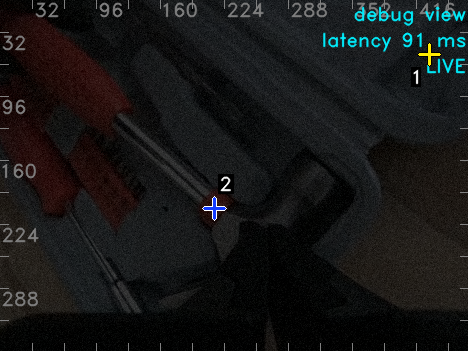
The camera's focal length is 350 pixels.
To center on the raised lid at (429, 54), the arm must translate right.
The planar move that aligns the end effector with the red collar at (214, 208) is 0.018 meters to the left and 0.009 meters up.
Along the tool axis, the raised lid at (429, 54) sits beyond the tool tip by 0.008 meters.
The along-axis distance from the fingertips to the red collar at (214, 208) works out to 0.006 meters.
